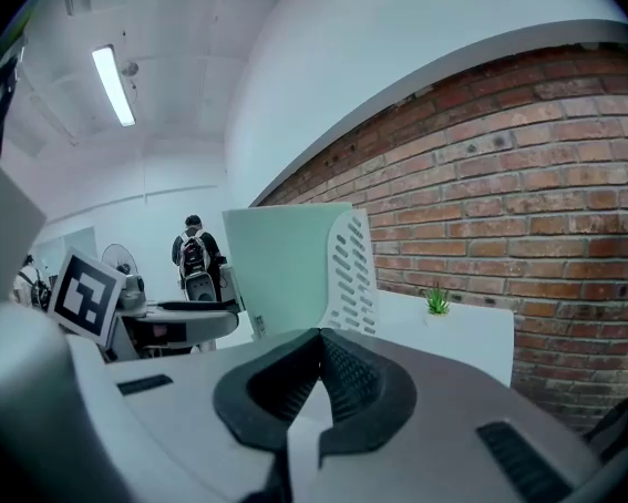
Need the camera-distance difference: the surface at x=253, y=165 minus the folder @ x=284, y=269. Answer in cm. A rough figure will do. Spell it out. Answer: One hundred fifteen centimetres.
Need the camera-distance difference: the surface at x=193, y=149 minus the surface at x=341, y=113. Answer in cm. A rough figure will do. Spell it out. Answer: One hundred eighty centimetres.
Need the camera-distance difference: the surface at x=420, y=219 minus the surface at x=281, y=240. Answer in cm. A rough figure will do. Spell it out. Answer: Twenty-seven centimetres.
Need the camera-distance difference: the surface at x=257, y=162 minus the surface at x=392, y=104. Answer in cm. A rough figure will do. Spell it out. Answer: Eighty-two centimetres.
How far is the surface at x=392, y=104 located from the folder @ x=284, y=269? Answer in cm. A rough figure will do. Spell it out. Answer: Sixty-eight centimetres.
